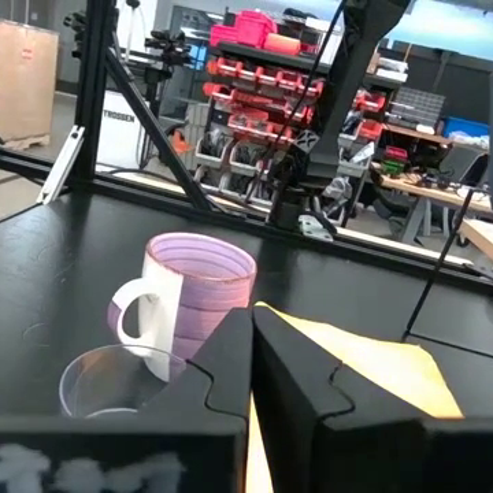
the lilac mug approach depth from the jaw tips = 18.2 cm
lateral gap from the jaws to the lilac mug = left by 1.7 cm
